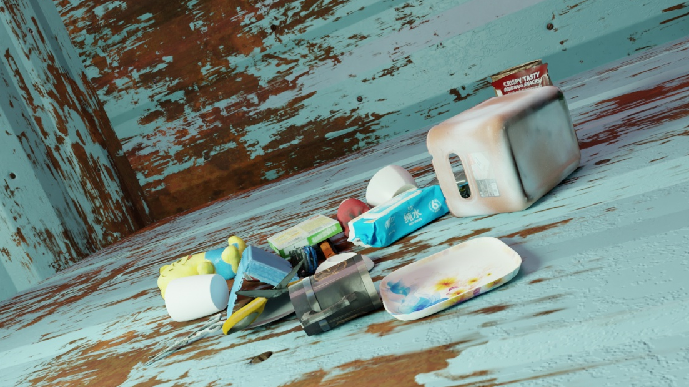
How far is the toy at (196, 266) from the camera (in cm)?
128.8
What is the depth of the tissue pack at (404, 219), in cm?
112.7
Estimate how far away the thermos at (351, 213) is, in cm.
127.8
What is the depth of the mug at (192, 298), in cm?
108.3
